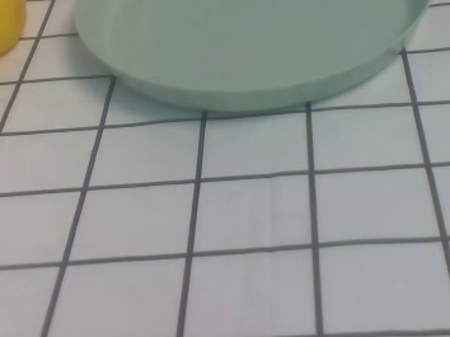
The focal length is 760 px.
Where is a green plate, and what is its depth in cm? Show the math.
Position in the image: (253, 3)
Opposite edges: (76, 6), (426, 6)
Apparent size = 426 - 76 = 350 px
True size ≈ 18.1 cm
Depth = focal length * true size / apparent size = 760 * 18.1 / 350 = 39.3 cm
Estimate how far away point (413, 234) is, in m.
0.288
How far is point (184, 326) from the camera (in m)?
0.263
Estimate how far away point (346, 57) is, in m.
0.371
